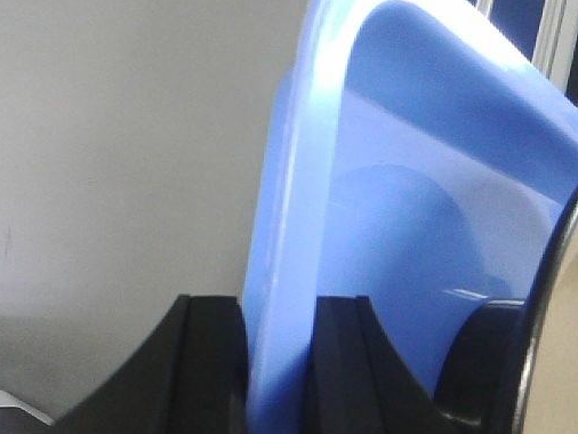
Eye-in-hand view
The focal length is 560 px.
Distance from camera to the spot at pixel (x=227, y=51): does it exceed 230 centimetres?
no
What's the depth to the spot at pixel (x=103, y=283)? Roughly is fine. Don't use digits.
one hundred sixteen centimetres
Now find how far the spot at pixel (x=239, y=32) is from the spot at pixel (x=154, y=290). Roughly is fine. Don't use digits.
sixty-one centimetres
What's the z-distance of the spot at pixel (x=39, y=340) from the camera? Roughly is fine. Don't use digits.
one hundred twelve centimetres
